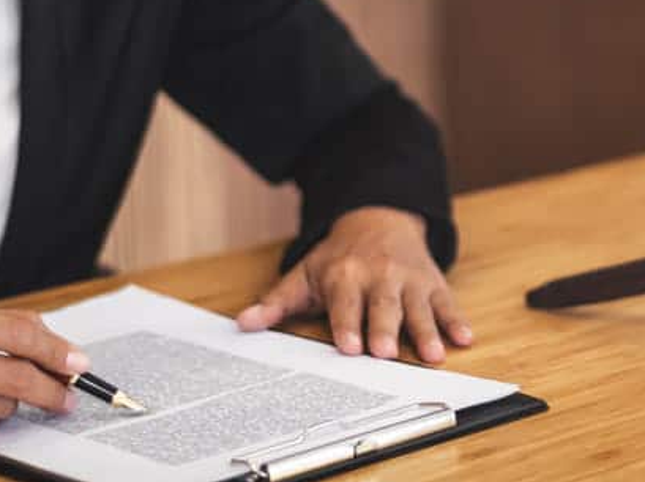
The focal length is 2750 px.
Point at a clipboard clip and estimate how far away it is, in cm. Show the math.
Position in the image: (347, 444)
Opposite edges: (231, 462), (453, 411)
Size in pixels = sqrt((453 - 231)^2 + (462 - 411)^2) = 228 px
Actual size: about 9.4 cm
Distance = focal length * actual size / size in pixels = 2750 * 9.4 / 228 = 113.4 cm
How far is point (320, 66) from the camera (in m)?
1.638
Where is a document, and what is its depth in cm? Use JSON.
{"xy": [208, 396], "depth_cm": 120.9}
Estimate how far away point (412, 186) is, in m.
1.512
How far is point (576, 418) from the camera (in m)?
1.180
